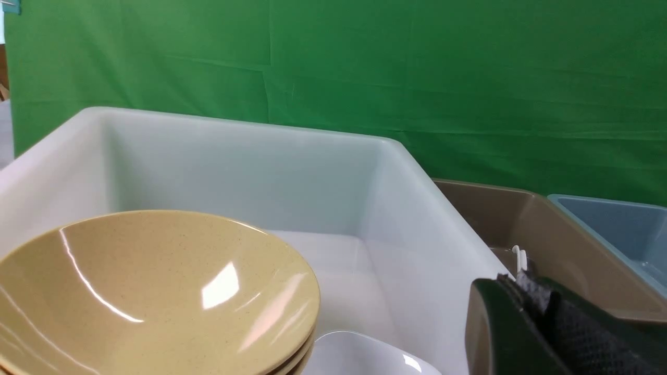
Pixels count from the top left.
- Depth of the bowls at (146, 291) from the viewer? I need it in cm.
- 40.4 cm
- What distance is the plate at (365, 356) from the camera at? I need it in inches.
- 16.3 in
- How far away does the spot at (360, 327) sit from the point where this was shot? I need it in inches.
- 20.0 in
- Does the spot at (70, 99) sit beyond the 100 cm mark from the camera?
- No
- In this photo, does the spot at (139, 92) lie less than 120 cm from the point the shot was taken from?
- Yes
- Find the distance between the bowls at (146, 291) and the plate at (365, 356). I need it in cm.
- 19.7 cm
